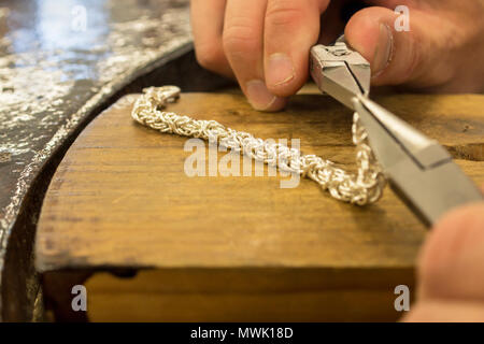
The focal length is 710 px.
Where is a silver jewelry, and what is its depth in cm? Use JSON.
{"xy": [269, 151], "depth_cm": 27.5}
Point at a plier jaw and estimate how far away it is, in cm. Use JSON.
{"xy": [340, 71], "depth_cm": 27.6}
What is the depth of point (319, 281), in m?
0.227
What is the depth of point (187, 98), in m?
0.331
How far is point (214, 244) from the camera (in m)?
0.233
